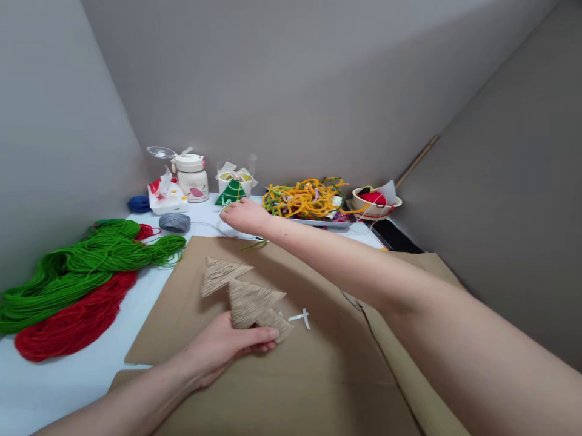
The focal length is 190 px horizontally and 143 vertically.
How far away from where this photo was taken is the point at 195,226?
1.514 feet

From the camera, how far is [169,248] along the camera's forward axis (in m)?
0.363

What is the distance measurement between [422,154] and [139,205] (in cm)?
79.2

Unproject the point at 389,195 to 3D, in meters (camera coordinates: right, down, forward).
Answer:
(0.281, -0.088, 0.623)

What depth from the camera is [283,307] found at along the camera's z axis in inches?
13.07

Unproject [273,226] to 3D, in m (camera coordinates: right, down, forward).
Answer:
(-0.031, 0.018, 0.309)

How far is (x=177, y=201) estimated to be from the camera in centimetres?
46.8

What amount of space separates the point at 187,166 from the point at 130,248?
1.010 ft

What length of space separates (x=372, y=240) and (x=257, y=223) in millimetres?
370

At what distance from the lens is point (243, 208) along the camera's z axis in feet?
1.195

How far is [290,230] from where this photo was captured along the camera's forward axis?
0.970 feet

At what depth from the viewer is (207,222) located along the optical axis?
1.578 feet

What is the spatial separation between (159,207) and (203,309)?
1.162 feet

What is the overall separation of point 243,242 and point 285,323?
24.0cm

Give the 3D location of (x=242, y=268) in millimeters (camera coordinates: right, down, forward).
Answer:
(-81, 111, 298)

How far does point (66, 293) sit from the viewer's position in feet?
0.689

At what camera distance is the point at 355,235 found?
1.875ft

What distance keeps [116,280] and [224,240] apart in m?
0.219
